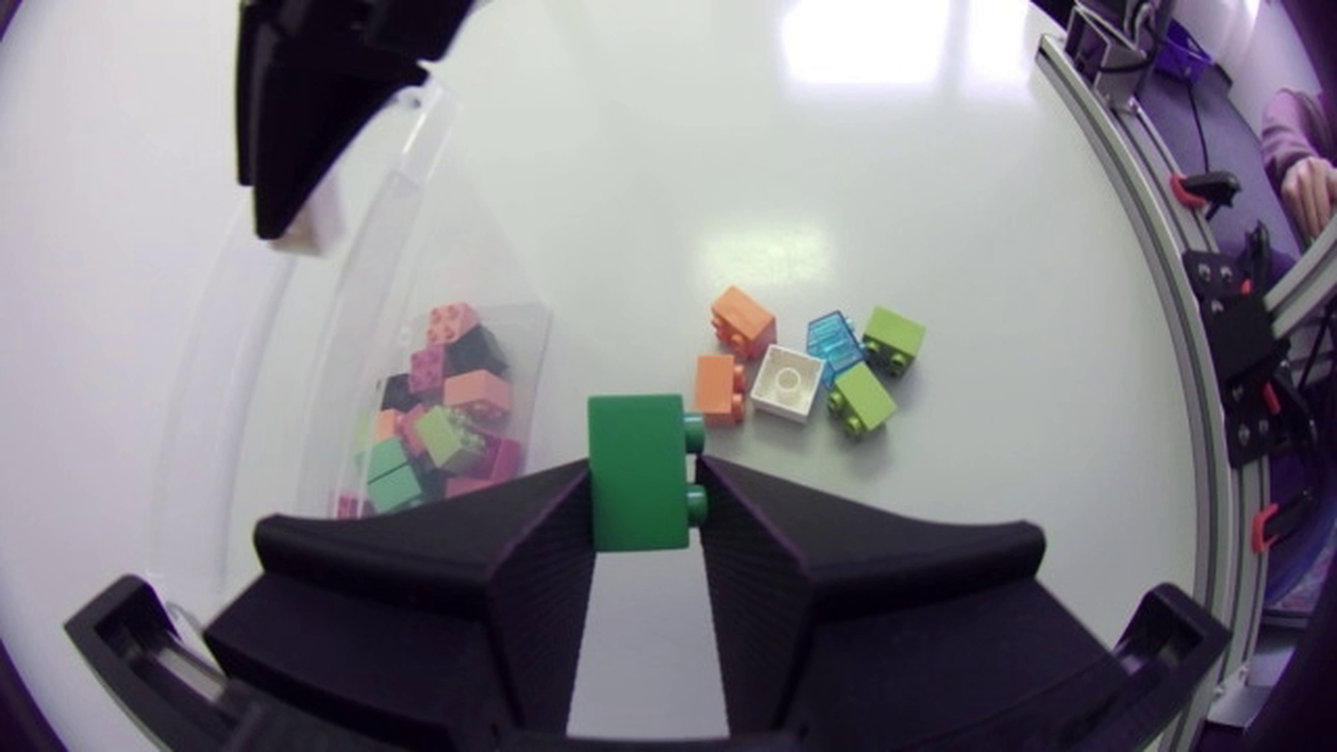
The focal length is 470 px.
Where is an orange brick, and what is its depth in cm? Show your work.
Pixel: (721, 379)
Edge pixels: (719, 356), (719, 425)
Apparent span = 425 - 356 = 69 px
Real span ≈ 3.6 cm
Distance from the camera = focal length * real span / apparent span = 470 * 3.6 / 69 = 24.5 cm
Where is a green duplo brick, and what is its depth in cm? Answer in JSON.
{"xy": [893, 335], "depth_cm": 22.4}
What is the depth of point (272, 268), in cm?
45.1
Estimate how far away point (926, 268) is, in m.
0.26
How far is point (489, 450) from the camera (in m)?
0.24
